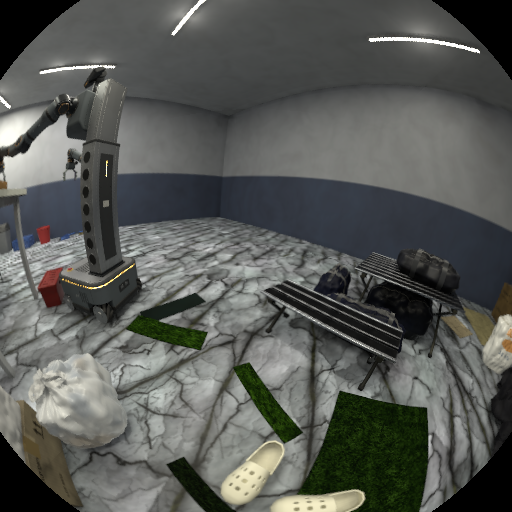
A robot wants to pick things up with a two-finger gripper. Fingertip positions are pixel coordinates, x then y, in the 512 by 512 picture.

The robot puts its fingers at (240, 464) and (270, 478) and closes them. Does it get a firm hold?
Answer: Yes

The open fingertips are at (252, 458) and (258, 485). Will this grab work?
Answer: No

